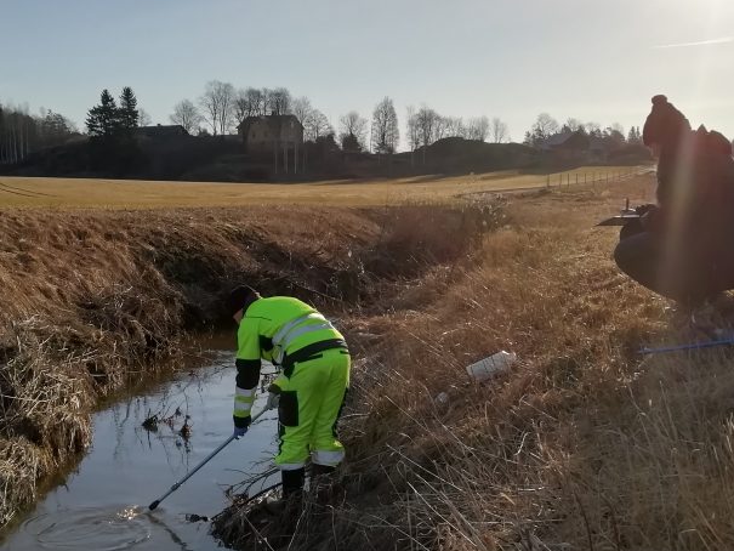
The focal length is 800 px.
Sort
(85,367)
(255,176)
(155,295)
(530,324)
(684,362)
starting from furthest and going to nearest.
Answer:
(255,176)
(155,295)
(85,367)
(530,324)
(684,362)

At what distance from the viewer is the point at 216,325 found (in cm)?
1635

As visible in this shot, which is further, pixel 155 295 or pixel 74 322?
pixel 155 295

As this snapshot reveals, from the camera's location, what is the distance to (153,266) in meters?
16.3

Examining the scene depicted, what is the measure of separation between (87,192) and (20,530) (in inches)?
1204

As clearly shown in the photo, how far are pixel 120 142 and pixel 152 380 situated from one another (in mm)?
65475

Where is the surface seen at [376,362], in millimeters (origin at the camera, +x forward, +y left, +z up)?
(9935, -115, -1088)

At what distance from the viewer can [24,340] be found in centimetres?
995

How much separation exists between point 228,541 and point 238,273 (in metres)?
11.3

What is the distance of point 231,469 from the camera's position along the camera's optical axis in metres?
8.50

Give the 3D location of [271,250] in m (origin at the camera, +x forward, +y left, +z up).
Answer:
(19.23, 2.32, 0.59)

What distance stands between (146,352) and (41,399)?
15.0 feet

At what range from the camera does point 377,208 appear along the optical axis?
27120 millimetres

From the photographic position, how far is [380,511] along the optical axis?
544 cm

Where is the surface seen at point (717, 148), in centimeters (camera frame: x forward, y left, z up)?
(711, -301, 108)

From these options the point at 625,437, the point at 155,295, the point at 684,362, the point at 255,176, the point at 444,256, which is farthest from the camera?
the point at 255,176

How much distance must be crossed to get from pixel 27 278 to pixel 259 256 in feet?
22.4

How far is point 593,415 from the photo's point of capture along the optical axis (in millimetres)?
5376

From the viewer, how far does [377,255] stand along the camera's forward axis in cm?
2137

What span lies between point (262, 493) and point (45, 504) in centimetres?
239

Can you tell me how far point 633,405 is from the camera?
5177 mm

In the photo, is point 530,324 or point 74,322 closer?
point 530,324

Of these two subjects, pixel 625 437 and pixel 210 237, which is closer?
pixel 625 437
